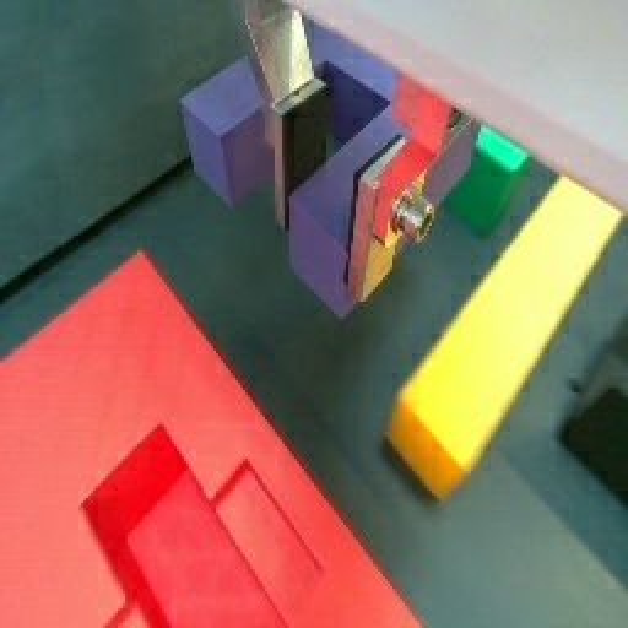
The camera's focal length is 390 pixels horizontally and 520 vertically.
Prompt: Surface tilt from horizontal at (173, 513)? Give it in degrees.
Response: 1

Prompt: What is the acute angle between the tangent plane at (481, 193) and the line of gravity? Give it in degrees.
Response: 1

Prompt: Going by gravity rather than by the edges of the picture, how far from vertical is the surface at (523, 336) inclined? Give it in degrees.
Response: 89

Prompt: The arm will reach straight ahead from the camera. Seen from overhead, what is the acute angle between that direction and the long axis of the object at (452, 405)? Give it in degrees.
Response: 42

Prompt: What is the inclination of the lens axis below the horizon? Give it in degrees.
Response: 55

